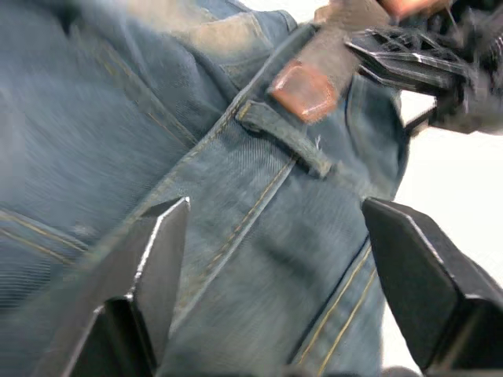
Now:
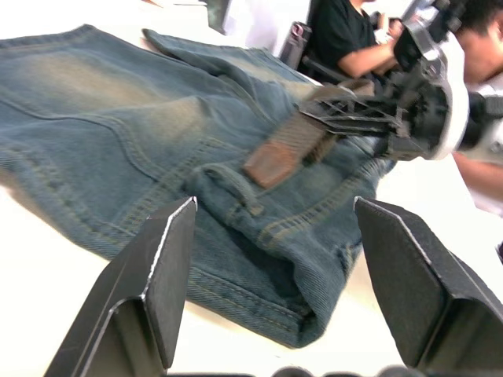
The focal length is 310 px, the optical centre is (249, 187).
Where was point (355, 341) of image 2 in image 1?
hidden
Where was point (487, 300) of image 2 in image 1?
on the gripper
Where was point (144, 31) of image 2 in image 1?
out of view
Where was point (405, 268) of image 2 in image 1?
on the gripper
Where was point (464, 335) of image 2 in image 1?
on the gripper
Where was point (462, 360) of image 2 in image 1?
on the gripper
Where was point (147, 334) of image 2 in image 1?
on the gripper
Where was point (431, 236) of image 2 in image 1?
on the gripper
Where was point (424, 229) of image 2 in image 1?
on the gripper
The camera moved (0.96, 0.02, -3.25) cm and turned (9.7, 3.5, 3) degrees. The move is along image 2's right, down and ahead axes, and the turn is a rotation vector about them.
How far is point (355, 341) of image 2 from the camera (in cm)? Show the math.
Match in image 1: hidden, so can't triangulate
Depth ≈ 17.4 cm
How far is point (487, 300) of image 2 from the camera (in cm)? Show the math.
Match in image 1: it moves with the camera, so can't triangulate
Depth ≈ 5.5 cm
